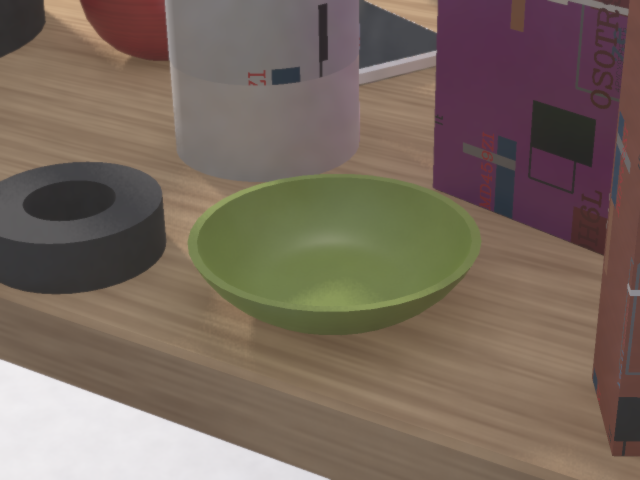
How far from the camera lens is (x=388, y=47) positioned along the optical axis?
1.983 feet

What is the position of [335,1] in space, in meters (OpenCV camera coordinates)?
(0.006, -0.089, 0.473)

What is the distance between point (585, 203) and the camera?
0.434 m

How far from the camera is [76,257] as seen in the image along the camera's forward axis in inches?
16.34

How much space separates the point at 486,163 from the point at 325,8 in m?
0.083

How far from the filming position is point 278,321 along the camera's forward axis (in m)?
0.376

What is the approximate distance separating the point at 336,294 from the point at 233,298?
45 mm

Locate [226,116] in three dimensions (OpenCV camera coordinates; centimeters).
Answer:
(-3.6, -4.7, 48.4)

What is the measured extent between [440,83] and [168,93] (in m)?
0.162

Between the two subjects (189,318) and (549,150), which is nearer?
(189,318)

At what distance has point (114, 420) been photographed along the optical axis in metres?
1.865

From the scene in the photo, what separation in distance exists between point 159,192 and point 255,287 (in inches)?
2.23

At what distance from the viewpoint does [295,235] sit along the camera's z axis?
438mm

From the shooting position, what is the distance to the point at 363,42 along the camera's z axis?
61.1 cm

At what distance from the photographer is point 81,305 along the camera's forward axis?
1.358 ft

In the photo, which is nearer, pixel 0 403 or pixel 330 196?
pixel 330 196

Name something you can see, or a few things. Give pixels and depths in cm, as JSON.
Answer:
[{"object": "bowl", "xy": [334, 251], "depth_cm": 43.5}]

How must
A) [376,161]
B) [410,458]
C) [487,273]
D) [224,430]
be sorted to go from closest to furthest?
[410,458]
[224,430]
[487,273]
[376,161]
